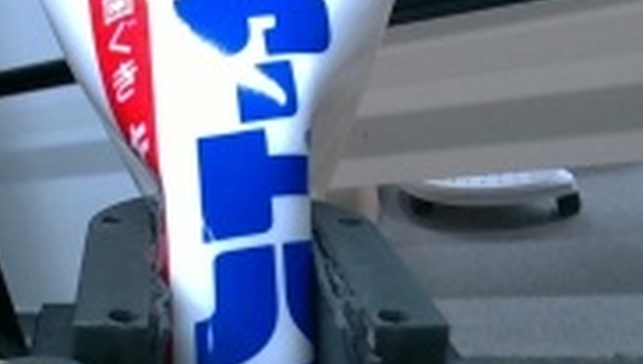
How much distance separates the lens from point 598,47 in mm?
1265

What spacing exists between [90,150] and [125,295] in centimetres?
147.2

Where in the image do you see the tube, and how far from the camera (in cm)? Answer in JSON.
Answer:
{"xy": [242, 252], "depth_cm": 8.8}

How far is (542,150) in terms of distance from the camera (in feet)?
4.426

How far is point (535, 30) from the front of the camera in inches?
49.80

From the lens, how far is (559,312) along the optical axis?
153.1 cm

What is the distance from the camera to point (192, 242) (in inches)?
3.41

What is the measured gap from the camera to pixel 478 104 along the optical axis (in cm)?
133.1

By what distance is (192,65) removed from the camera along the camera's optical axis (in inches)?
3.59

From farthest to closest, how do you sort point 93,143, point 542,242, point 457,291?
1. point 542,242
2. point 457,291
3. point 93,143

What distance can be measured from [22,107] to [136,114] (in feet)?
4.912

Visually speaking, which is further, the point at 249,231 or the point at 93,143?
the point at 93,143

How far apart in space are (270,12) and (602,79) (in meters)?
1.269

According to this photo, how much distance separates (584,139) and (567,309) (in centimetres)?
36.9

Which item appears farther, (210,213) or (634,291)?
(634,291)

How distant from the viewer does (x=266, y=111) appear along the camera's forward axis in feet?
0.302

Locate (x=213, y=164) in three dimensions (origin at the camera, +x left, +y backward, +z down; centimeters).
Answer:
(1.3, -8.9, -0.2)

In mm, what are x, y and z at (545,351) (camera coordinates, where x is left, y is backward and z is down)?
(-376, -1424, 295)
